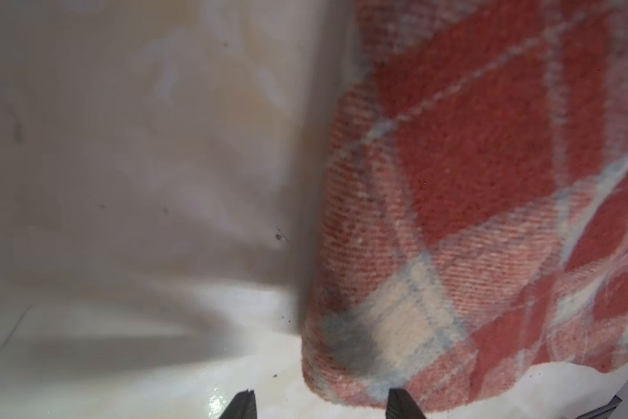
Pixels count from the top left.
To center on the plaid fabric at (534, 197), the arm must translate right.
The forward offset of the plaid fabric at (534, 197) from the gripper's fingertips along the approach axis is 1.7 cm.
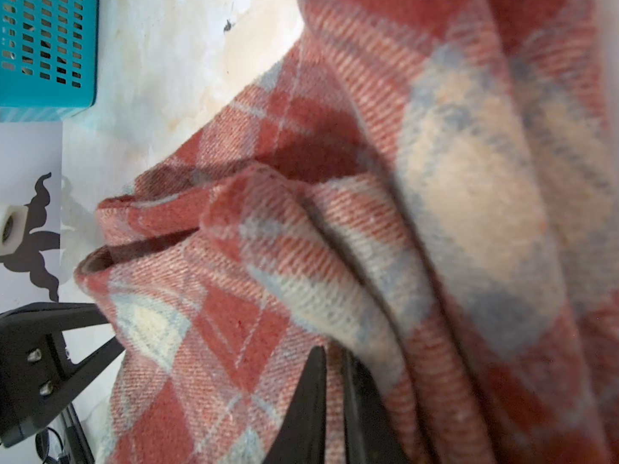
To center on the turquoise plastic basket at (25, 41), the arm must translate left.
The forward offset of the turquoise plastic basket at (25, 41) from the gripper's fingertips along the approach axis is 27.3 cm.
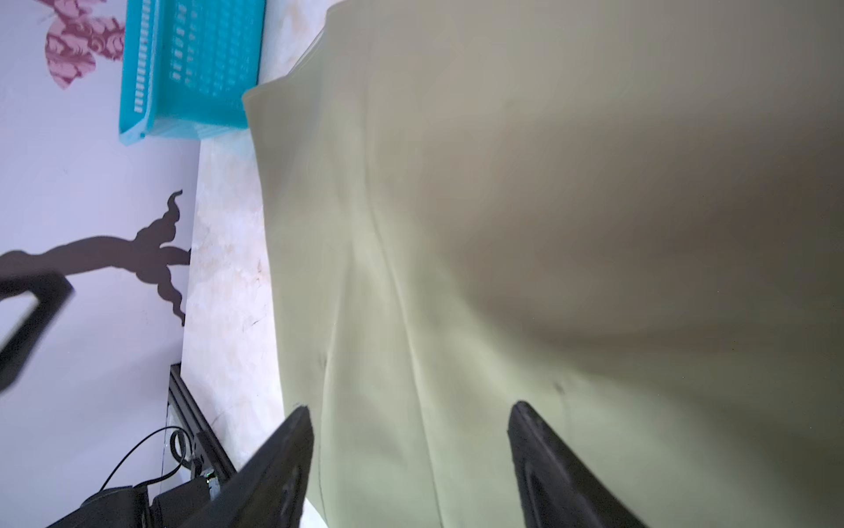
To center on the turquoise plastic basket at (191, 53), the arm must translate left.
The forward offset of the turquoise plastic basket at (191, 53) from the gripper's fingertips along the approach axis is 30.1 cm.
